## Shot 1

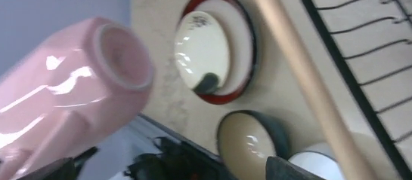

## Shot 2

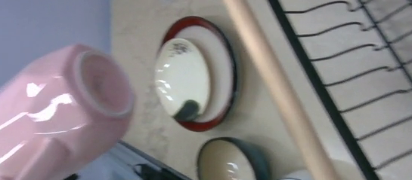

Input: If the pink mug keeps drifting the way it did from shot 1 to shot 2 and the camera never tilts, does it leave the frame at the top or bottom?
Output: Bottom
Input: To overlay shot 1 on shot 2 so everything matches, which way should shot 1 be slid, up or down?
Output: Down
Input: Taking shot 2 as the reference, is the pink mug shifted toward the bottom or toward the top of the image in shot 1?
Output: Toward the top
